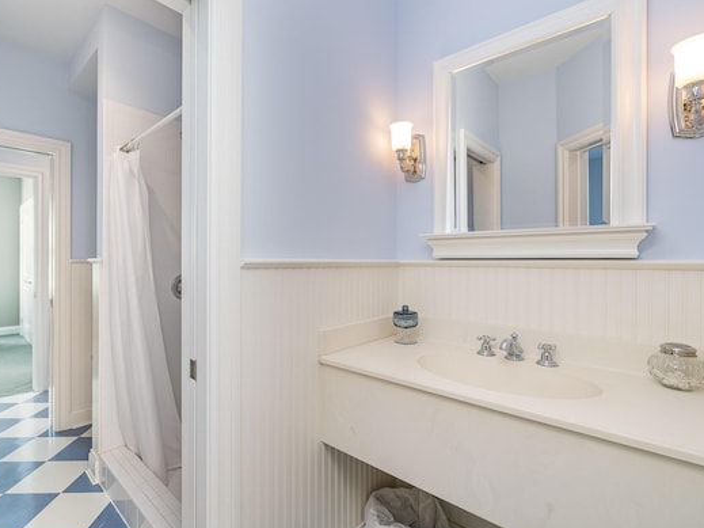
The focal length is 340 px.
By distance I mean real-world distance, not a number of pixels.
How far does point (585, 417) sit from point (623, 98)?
3.40ft

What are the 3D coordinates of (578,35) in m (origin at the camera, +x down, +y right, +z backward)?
(-0.82, 0.80, -1.30)

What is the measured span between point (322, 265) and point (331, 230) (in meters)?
0.16

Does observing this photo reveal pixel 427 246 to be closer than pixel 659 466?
No

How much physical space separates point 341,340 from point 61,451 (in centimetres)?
209

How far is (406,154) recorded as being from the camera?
1.58 m

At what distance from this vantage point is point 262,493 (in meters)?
1.06

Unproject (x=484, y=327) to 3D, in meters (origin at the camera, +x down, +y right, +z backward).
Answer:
(0.26, 0.54, -1.47)

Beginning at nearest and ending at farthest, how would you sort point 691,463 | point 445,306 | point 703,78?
1. point 691,463
2. point 703,78
3. point 445,306

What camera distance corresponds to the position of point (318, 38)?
1294mm

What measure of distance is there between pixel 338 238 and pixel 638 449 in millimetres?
1021

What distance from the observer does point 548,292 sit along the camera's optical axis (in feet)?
4.39

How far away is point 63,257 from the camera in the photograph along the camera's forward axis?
2281 millimetres

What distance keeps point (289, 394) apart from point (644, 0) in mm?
1706

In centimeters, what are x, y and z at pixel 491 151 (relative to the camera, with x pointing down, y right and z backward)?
(-48, 59, -152)

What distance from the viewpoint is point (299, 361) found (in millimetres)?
1179

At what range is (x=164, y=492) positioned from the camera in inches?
60.0

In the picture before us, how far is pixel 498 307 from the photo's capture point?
1.44 m

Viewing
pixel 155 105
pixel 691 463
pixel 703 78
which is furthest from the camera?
pixel 155 105

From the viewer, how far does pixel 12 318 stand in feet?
17.0

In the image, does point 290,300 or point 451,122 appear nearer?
point 290,300

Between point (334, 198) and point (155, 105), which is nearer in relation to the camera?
point (334, 198)

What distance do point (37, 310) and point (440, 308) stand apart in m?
3.49
